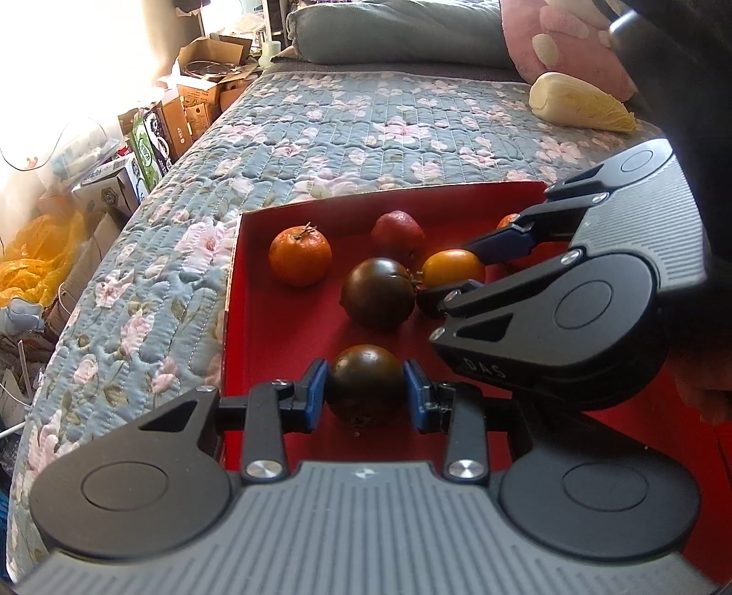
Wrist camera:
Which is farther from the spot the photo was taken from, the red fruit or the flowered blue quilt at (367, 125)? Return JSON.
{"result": "flowered blue quilt"}
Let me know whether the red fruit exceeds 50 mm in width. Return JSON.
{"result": false}
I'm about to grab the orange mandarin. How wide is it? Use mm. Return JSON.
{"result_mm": 38}
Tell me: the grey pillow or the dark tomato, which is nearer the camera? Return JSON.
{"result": "dark tomato"}
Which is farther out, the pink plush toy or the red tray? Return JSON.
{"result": "pink plush toy"}
